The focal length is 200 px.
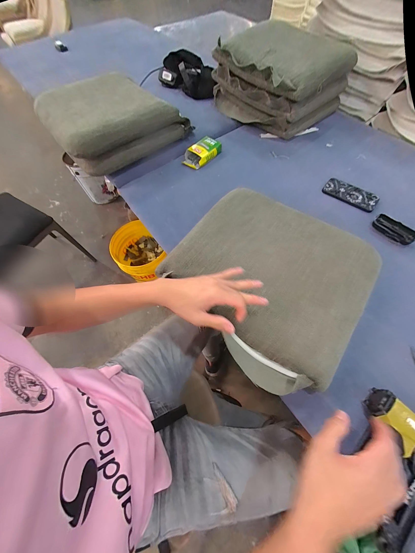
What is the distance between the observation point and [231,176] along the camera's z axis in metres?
0.66

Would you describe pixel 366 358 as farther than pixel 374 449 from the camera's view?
Yes

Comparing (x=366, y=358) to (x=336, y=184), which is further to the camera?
(x=336, y=184)

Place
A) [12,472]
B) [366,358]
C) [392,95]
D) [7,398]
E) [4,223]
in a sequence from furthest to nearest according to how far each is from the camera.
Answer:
[4,223] → [392,95] → [366,358] → [7,398] → [12,472]

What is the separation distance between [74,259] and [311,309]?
1596 millimetres

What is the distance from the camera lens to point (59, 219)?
161.5 centimetres

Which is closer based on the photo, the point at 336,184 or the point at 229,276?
the point at 229,276

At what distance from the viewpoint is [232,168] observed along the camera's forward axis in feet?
2.24

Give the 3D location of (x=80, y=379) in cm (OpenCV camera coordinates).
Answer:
(-22.9, 18.6, 35.3)

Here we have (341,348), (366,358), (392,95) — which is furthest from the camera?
(392,95)

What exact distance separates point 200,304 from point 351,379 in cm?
35.7

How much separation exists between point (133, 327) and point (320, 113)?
1.38 metres

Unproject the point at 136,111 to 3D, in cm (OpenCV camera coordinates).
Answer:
(-20.5, -47.5, 56.4)

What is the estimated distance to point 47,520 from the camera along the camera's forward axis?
0.559ft

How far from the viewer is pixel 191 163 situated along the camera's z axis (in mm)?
691

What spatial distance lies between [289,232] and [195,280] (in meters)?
0.28

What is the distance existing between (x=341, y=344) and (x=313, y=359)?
64 mm

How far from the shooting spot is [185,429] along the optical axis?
44.6cm

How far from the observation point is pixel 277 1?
1593 millimetres

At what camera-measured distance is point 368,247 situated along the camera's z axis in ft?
1.52

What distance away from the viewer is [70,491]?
0.21m

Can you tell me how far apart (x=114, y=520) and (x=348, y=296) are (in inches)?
19.95

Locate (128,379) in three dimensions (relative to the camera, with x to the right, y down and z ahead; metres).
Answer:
(-0.177, 0.232, 0.442)
